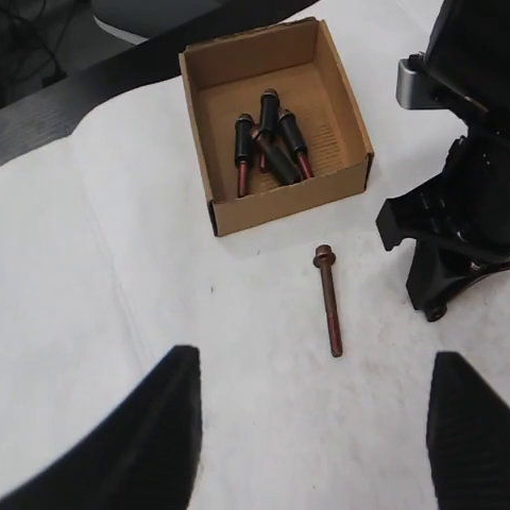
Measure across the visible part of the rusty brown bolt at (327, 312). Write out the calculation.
Real span: about 8.0 cm
Opposite edges: (322, 244), (331, 353)
Span in the image = sqrt((331 - 322)^2 + (353 - 244)^2) = 109 px
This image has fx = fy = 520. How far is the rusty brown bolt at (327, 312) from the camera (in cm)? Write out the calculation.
Depth = focal length * real span / span in the image = 520 * 8.0 / 109 = 38.2 cm
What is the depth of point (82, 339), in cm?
37.6
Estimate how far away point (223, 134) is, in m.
0.444
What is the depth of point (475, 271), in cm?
33.5
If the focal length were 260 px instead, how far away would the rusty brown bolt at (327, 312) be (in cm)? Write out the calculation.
Depth = focal length * real span / span in the image = 260 * 8.0 / 109 = 19.1 cm
